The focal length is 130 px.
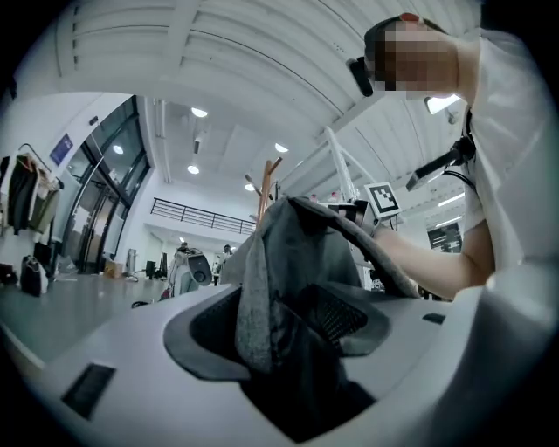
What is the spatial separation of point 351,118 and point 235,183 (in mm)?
5858

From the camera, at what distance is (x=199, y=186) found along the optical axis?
20.516 feet

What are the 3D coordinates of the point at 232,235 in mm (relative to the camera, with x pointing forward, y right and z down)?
(6454, -2418, 661)

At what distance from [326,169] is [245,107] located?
1.108 m

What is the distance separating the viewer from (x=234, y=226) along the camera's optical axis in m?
6.595

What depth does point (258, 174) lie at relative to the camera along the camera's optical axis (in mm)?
5461

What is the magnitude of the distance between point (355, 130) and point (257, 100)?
4.329 ft

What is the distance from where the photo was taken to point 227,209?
661.4 centimetres

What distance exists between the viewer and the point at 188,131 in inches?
137.09

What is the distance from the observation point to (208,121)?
10.808 feet

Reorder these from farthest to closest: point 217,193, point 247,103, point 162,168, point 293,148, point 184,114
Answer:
point 217,193 → point 162,168 → point 184,114 → point 293,148 → point 247,103

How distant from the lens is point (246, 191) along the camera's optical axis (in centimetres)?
670.0

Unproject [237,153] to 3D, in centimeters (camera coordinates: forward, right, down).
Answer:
(444.4, -160.6, -257.9)

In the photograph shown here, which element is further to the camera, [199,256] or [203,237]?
[203,237]

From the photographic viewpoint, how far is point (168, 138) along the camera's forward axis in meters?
3.488

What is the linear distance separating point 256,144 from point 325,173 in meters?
4.099

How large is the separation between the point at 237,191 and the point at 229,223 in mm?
1716

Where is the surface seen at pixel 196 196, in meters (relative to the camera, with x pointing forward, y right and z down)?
(6.026, -4.263, -1.306)

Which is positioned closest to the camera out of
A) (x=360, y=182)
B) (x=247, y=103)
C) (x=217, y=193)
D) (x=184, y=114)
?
(x=360, y=182)

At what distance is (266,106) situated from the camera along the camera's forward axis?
1.212 m

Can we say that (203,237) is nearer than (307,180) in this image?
No

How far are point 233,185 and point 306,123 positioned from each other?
5.533 m

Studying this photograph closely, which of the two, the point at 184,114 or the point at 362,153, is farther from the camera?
the point at 184,114
